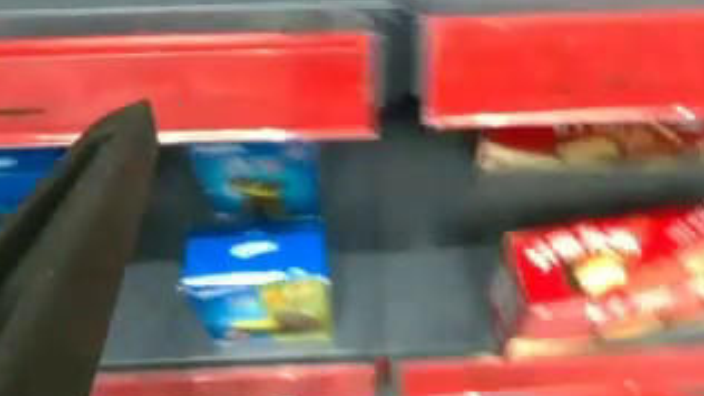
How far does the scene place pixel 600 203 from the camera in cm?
67.4

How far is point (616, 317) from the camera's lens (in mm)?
559

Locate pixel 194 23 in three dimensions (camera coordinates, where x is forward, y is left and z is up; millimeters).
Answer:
(254, 55, 61)

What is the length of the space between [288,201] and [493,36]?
38.1cm

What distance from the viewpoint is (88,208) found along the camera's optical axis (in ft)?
0.32

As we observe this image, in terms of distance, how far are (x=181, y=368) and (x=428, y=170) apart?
11.16 inches

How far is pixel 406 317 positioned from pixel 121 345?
236 millimetres

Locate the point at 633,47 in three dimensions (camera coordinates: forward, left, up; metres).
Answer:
(0.251, -0.100, 0.054)

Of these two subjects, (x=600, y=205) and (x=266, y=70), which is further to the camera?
(x=600, y=205)

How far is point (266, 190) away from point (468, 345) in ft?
0.70

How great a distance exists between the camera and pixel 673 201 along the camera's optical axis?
667mm

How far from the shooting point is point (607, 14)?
0.25 meters

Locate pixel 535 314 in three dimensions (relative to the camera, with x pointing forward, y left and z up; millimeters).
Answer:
(534, -135, -85)

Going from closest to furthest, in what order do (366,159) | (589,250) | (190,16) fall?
(190,16), (589,250), (366,159)

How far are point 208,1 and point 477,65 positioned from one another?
0.10m

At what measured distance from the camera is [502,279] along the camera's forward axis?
1.894ft

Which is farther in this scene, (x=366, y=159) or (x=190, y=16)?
(x=366, y=159)

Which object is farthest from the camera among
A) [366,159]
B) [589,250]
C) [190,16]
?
[366,159]

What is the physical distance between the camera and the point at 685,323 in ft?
1.97

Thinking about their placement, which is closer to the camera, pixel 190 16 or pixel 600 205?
pixel 190 16

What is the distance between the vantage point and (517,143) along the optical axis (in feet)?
2.21

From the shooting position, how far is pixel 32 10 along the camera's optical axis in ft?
0.84

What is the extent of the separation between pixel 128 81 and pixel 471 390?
1.536ft
